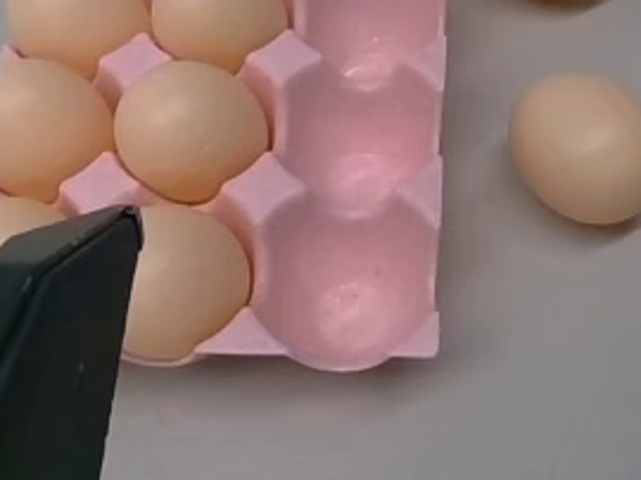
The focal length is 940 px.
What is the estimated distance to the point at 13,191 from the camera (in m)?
0.25

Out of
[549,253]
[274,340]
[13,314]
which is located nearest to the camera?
[13,314]

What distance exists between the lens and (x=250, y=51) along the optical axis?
0.27 meters

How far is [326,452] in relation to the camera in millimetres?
228

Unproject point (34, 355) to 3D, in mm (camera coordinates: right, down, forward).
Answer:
(-22, 9, 74)

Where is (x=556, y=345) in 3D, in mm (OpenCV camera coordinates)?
(60, 27, 237)

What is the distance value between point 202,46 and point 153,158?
0.146ft

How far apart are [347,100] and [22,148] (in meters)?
0.09

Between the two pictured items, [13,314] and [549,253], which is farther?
[549,253]

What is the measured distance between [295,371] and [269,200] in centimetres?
4.5

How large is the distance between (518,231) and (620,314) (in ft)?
0.12

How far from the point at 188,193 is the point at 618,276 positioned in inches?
4.56

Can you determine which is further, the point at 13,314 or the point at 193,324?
the point at 193,324

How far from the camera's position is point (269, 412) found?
237 mm

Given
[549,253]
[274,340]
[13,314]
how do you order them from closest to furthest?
1. [13,314]
2. [274,340]
3. [549,253]

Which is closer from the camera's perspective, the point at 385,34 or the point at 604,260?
the point at 604,260

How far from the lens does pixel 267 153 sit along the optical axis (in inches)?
9.63

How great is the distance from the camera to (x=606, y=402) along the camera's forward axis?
225mm

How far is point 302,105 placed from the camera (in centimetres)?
26.4

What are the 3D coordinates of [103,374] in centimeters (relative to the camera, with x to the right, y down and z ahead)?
(-2.1, 1.3, 9.3)

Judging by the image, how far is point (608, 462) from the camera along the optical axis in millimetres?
216

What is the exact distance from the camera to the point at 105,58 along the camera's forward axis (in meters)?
0.27

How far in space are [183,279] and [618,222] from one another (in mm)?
116
